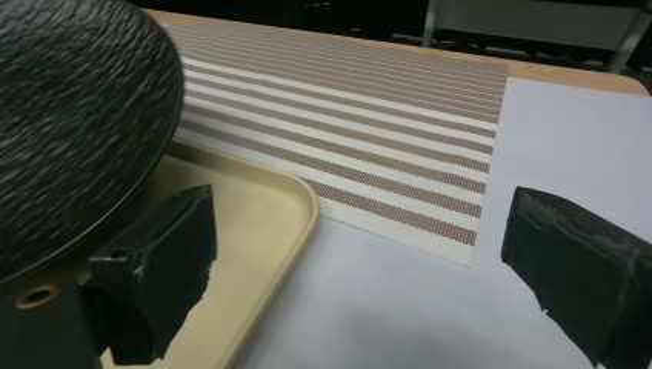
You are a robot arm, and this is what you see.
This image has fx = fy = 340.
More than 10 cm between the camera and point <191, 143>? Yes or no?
Yes.
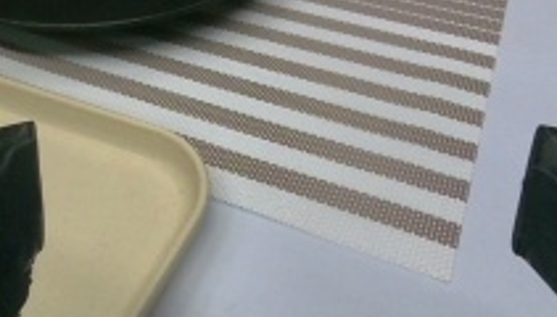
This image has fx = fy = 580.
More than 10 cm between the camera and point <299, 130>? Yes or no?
Yes.
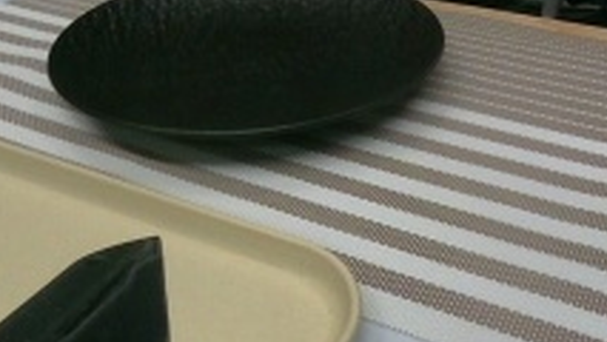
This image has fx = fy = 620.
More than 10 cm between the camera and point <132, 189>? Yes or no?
Yes.
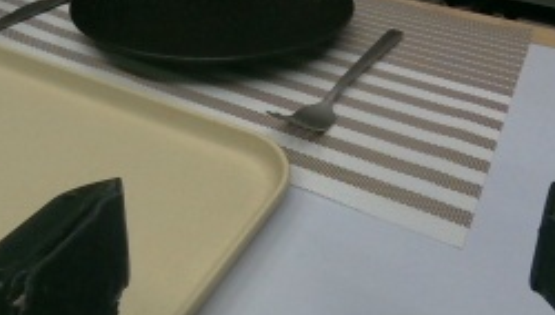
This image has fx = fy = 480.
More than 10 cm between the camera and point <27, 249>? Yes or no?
No.
